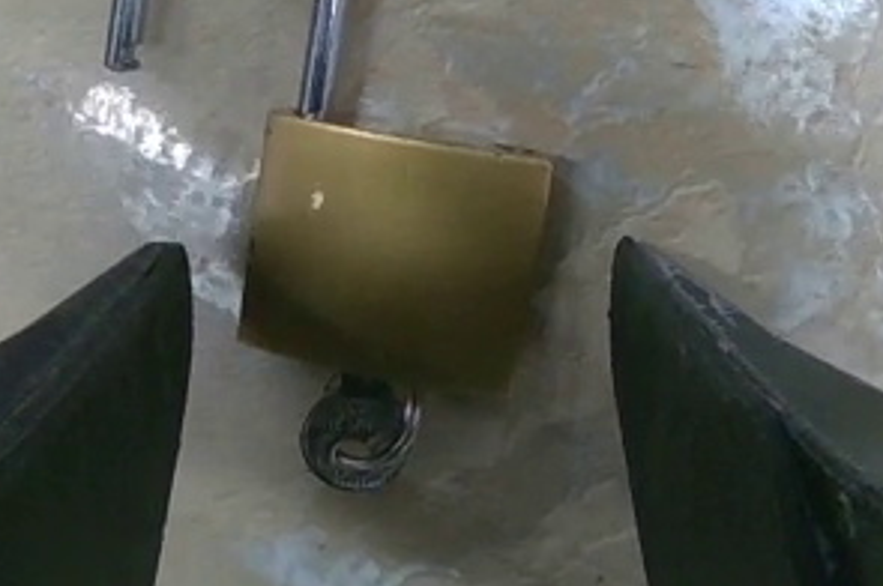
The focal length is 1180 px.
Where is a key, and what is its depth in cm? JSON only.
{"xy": [360, 440], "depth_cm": 16.3}
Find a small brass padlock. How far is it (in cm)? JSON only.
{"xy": [399, 261], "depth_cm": 15.0}
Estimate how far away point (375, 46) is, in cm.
15.6
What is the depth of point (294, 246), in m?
0.153
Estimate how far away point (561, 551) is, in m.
0.161
